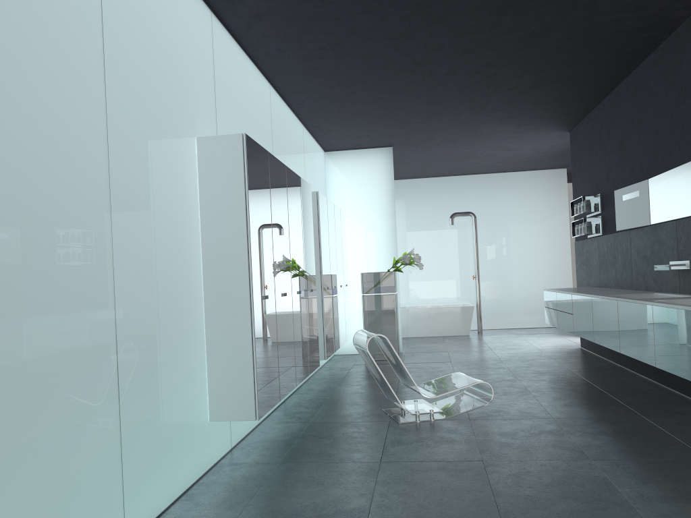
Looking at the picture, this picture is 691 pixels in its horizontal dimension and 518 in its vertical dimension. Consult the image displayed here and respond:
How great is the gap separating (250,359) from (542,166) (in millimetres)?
11232

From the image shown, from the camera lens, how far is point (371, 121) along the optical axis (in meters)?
9.10

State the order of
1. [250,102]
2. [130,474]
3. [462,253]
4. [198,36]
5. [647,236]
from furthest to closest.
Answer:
[462,253], [647,236], [250,102], [198,36], [130,474]

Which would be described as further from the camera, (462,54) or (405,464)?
(462,54)

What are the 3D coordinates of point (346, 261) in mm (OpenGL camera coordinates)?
(18, 185, -10373)

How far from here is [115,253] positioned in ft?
11.0

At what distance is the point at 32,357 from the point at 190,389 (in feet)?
5.88

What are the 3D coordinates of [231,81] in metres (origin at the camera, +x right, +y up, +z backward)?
(-1.07, 1.80, -5.65)

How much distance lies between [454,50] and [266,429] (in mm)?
4372

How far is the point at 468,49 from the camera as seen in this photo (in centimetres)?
637

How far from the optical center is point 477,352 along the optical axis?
34.5 feet

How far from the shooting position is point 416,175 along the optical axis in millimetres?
14246

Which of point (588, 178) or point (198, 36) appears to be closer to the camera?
point (198, 36)

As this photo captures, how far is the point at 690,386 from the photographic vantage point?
6.18m

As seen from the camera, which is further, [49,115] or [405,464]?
[405,464]

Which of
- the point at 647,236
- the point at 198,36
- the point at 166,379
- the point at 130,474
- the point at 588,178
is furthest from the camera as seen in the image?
the point at 588,178

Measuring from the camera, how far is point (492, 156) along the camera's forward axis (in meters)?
12.4

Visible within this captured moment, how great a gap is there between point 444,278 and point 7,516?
1278cm

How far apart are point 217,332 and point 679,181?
4854 mm

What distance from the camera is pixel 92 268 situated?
10.2 ft

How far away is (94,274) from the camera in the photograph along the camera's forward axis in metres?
3.12

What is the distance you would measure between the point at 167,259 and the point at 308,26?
9.33 ft

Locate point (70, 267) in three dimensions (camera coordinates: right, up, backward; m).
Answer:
(-1.34, 0.02, -2.91)
